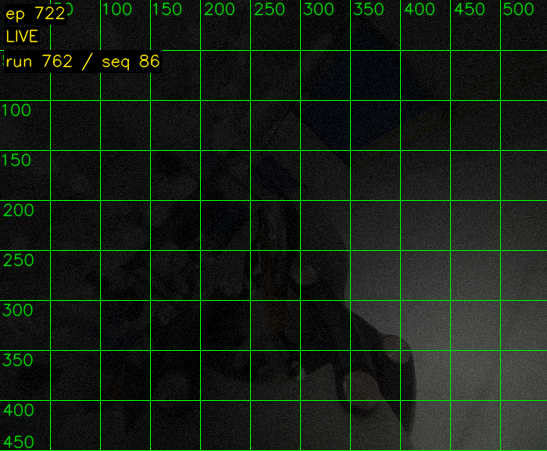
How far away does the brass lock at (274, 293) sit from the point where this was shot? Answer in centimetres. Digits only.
11
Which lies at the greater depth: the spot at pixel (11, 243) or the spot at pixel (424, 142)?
spot at pixel (11, 243)
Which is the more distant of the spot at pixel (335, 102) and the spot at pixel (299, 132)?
spot at pixel (299, 132)
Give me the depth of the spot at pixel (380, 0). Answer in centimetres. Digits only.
170
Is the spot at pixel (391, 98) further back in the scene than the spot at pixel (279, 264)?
yes
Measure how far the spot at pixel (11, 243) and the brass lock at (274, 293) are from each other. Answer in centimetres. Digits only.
640
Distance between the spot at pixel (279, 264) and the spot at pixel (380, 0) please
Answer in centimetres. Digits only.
245
